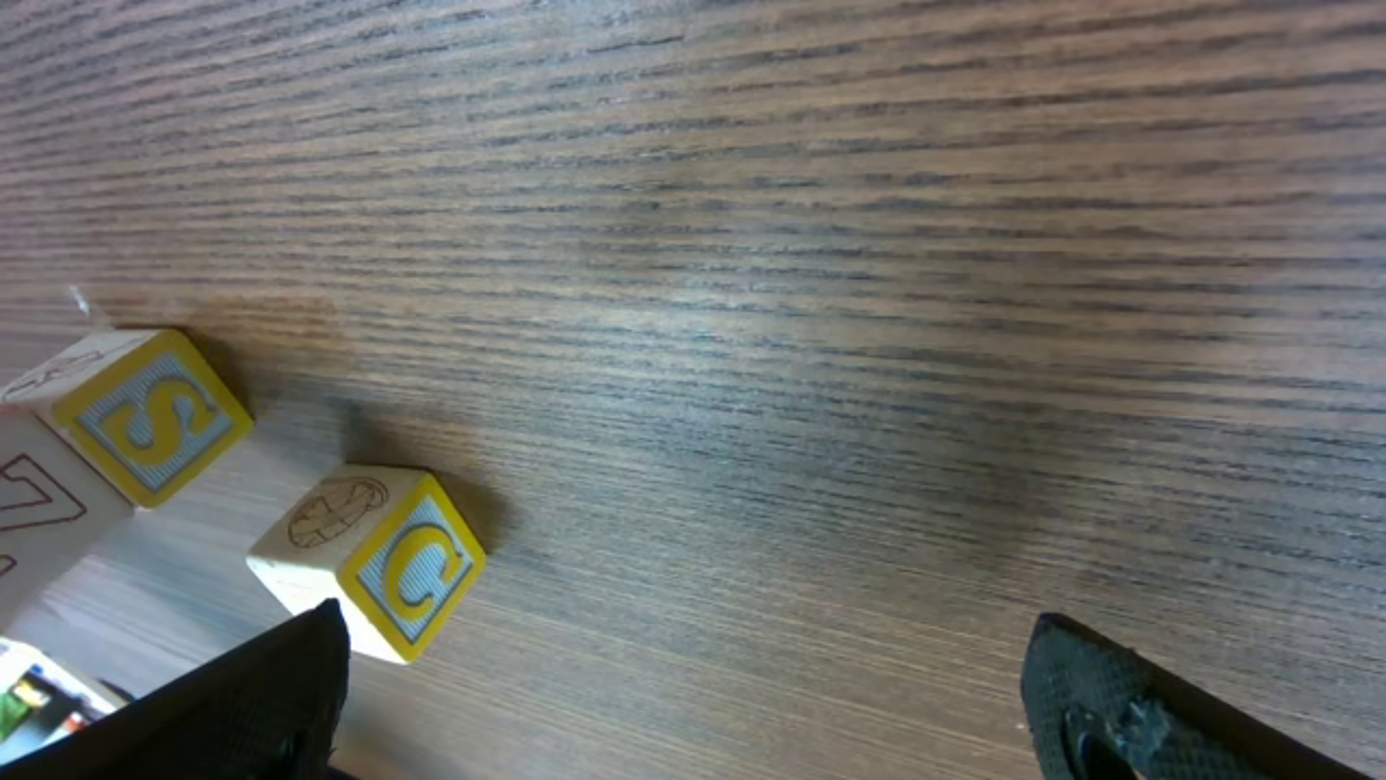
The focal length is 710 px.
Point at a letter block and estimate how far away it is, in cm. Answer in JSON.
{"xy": [373, 549], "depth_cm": 13.6}
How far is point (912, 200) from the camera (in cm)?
7.4
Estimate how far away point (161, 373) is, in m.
0.150
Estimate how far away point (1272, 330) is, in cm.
6.9
